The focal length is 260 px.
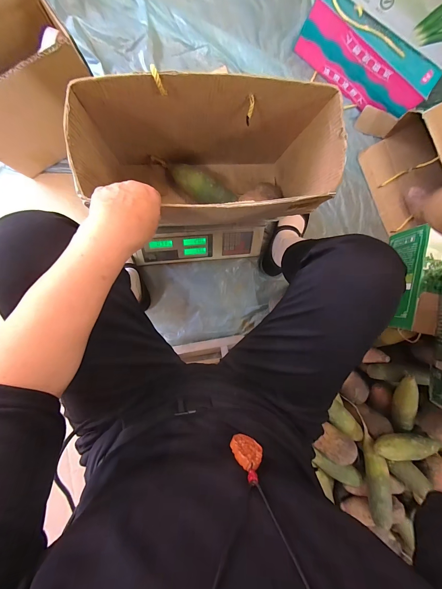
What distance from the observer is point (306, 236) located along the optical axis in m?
0.76

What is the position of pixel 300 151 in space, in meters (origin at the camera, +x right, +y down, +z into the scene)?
(0.146, -0.264, 0.485)

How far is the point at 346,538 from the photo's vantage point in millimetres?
212

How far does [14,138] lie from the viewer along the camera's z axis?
540 millimetres

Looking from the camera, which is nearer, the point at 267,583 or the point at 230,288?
the point at 267,583

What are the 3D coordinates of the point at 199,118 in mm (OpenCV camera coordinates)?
(-35, -290, 431)

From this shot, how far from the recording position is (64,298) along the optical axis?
23.8 cm

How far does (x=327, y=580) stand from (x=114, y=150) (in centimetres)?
60.2

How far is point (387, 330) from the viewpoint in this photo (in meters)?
0.66

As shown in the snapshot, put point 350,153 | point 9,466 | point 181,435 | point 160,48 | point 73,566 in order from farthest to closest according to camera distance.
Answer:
point 350,153
point 160,48
point 181,435
point 9,466
point 73,566

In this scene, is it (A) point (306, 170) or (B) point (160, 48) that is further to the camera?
(B) point (160, 48)

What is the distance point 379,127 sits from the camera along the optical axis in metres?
0.72

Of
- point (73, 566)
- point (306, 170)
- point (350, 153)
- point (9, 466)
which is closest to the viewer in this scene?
point (73, 566)

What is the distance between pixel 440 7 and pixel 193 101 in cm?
57.7

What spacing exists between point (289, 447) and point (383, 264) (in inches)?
10.31

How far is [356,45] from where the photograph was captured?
60.9 centimetres

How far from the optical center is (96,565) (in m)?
0.16

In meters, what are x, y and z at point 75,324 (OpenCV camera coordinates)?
(-0.138, 0.028, 0.248)

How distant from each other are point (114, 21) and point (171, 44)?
0.15m

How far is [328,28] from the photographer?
60.8 centimetres

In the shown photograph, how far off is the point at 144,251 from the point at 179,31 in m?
0.56

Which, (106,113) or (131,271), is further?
(131,271)

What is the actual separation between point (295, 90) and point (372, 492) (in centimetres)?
91.1
